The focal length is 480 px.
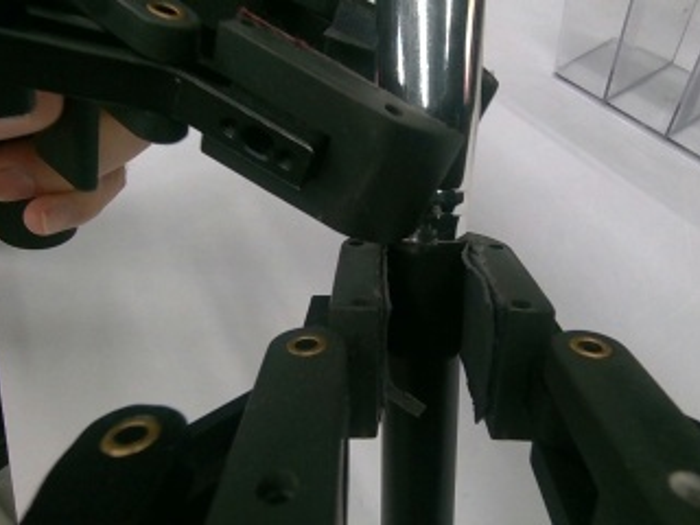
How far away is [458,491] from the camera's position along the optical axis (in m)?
0.166

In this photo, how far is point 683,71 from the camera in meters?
0.210

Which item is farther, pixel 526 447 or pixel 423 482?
pixel 526 447

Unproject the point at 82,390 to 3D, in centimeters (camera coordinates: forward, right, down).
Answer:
(21.6, -11.7, 5.6)

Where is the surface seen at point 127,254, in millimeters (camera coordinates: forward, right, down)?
(259, -116, -4)

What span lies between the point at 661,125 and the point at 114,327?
29.2cm

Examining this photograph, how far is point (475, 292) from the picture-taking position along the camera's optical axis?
0.268 ft

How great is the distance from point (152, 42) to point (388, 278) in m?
0.052

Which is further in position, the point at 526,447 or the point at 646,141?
the point at 646,141

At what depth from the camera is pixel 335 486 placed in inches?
1.84

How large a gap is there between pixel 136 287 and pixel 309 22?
0.569ft

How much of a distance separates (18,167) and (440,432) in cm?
12.8

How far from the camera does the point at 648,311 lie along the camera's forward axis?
189mm

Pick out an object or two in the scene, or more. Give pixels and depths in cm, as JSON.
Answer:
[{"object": "brush handle", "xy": [418, 329], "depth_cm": 8.7}]

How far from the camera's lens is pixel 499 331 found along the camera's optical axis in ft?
0.235

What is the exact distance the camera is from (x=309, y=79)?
7.2 cm

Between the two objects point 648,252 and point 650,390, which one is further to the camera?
point 648,252

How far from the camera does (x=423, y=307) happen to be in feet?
0.280
